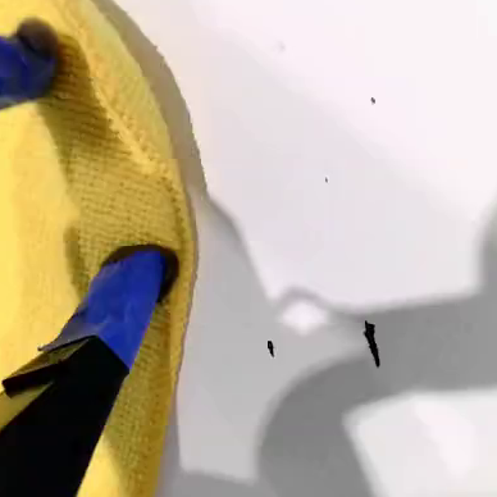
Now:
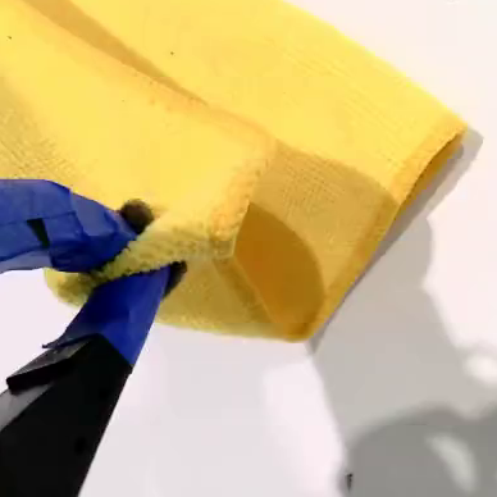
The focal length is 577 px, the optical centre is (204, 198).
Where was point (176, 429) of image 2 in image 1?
out of view
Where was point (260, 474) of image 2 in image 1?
out of view
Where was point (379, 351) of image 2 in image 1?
out of view
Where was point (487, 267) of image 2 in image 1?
out of view
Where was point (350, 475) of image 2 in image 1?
out of view
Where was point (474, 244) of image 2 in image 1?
out of view
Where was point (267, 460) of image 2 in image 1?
out of view
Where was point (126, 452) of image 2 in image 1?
out of view
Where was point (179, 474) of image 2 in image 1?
out of view
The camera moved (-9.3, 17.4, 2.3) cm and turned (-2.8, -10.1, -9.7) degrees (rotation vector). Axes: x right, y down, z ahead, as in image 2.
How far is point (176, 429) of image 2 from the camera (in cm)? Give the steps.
Same point in image 1: out of view, so can't triangulate
Estimated depth ≈ 20.0 cm
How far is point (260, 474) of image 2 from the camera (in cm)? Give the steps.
Same point in image 1: out of view, so can't triangulate
Estimated depth ≈ 18.5 cm
